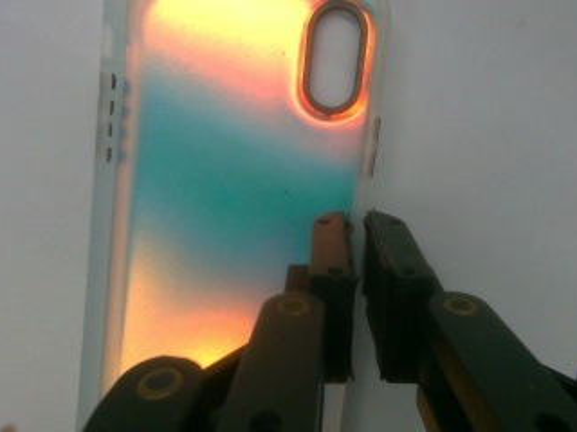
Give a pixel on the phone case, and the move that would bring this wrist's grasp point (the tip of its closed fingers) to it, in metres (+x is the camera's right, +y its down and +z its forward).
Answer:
(228, 180), offset (-0.038, -0.018, 0.020)

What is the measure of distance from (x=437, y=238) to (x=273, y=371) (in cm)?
8.3

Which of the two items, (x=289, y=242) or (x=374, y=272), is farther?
(x=289, y=242)

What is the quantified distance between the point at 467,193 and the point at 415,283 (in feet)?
0.19

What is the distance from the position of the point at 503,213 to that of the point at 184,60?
112 mm

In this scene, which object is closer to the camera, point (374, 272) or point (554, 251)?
point (374, 272)

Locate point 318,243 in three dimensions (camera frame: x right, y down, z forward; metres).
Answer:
(0.007, 0.006, 0.085)

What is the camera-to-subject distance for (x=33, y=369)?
0.450 feet

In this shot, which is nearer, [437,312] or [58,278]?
[437,312]

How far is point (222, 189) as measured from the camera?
132mm

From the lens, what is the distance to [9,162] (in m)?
0.13

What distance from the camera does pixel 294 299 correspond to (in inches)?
2.71

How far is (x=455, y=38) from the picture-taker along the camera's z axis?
0.375ft

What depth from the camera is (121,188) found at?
0.441 ft

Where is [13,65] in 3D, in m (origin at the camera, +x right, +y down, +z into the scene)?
(-0.086, -0.047, 0.130)

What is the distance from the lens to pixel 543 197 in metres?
0.11

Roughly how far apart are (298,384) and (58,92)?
0.12 m

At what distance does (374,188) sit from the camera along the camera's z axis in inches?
4.84
